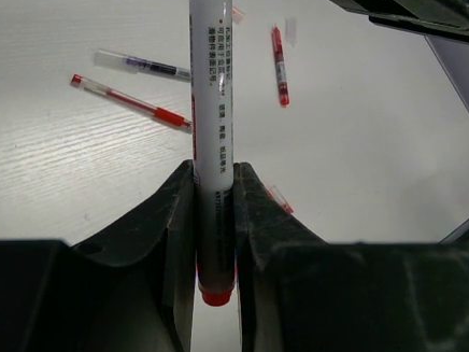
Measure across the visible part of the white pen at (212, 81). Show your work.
Physical size ~ 1.1 cm
Endpoints: (192, 82), (231, 81)
Size in the image = sqrt((231 - 192)**2 + (82 - 81)**2) = 39 px
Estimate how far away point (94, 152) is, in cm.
37.5
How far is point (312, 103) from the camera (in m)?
0.544
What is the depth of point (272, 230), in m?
0.084
